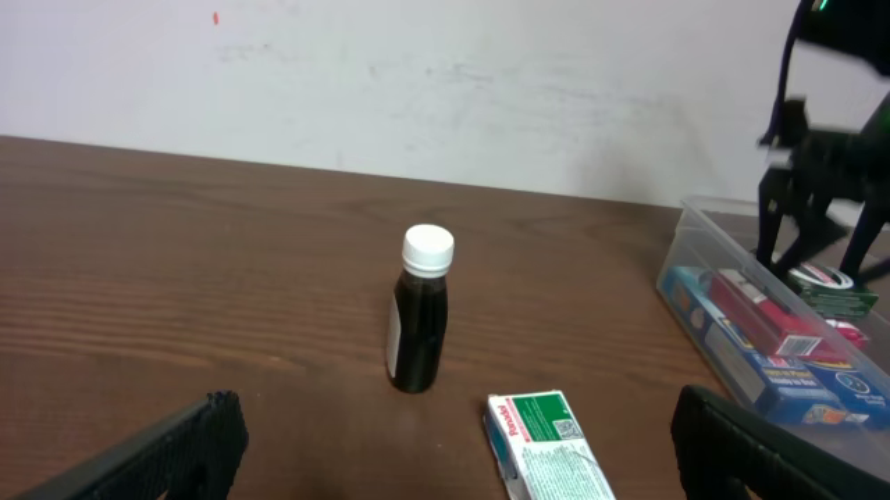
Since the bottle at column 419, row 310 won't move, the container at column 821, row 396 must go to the left in the image to meet it.
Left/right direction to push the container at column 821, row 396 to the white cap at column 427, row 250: left.
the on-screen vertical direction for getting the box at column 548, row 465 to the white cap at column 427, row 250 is up
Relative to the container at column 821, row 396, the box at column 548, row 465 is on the left in the image.
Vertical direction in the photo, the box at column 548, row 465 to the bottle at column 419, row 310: up.
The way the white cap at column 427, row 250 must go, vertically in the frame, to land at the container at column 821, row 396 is down.
